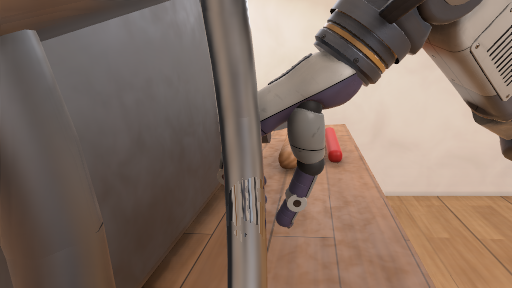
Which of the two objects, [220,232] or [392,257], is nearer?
[392,257]

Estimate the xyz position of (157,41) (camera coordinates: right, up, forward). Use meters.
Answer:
(-0.176, 0.183, 0.511)

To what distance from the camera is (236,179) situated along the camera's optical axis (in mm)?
186

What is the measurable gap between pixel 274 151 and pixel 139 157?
2.703 feet

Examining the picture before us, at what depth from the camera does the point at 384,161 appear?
2542mm

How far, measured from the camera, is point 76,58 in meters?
0.335

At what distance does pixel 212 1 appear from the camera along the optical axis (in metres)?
0.157

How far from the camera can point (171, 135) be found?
21.61 inches

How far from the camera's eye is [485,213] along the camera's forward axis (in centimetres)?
219.1

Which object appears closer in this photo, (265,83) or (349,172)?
(349,172)

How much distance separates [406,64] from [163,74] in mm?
2315

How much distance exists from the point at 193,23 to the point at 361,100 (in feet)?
6.772

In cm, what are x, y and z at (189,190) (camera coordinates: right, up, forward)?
(-14.3, -10.0, 61.7)

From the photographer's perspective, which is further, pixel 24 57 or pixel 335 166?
pixel 335 166

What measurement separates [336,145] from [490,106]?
76.4 centimetres

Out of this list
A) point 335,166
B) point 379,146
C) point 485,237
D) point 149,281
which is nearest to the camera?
point 149,281

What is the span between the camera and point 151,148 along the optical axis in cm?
48.1

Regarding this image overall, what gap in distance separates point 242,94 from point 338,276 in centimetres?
41.3

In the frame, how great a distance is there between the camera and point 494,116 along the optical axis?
0.312 metres

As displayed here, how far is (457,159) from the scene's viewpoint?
2.423 meters

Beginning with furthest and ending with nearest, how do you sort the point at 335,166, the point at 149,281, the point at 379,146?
the point at 379,146 → the point at 335,166 → the point at 149,281

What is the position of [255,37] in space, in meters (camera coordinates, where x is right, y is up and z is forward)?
(-0.004, 0.920, 2.479)

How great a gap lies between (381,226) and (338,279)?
195mm
